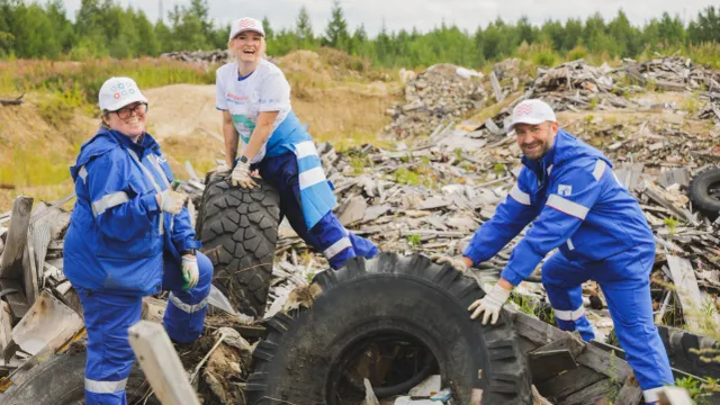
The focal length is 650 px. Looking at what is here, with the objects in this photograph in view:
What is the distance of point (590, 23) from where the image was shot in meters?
37.7

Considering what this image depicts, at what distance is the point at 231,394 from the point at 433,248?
402 centimetres

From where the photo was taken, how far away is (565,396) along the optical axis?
163 inches

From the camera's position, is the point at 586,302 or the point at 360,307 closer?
the point at 360,307

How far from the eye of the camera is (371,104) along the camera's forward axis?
925 inches

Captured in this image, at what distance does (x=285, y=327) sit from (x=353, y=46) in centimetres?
2973

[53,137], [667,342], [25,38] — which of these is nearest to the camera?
[667,342]

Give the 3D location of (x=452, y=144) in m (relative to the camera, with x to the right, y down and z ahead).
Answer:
(2.09, -1.30, 14.66)

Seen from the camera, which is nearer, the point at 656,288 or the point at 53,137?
the point at 656,288

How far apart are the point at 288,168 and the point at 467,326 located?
7.76 feet

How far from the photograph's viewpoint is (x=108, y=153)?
141 inches

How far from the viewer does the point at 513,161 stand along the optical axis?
1255 cm

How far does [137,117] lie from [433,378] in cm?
236

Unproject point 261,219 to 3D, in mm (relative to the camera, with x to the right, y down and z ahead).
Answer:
(-843, 149, 5586)

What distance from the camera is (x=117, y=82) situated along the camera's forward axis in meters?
3.68

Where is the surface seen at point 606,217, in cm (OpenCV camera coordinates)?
(160, 10, 422)

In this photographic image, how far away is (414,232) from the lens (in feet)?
26.6

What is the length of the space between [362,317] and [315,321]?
29 cm

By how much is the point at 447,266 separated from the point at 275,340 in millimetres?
1145

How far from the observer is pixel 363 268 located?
158 inches

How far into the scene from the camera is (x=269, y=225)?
18.4 ft

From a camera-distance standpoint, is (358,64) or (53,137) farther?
(358,64)

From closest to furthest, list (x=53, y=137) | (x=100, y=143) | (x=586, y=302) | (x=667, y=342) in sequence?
1. (x=100, y=143)
2. (x=667, y=342)
3. (x=586, y=302)
4. (x=53, y=137)
